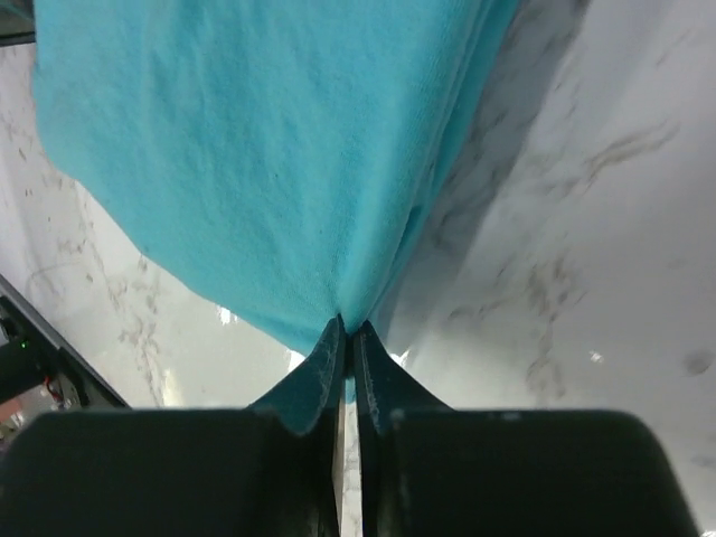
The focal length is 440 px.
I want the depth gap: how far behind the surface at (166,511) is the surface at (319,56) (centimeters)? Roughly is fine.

10 cm

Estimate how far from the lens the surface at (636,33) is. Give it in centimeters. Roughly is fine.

9 cm

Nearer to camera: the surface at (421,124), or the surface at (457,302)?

The surface at (421,124)

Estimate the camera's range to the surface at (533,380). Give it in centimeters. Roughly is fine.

14 cm

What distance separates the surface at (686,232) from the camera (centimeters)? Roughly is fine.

10 cm

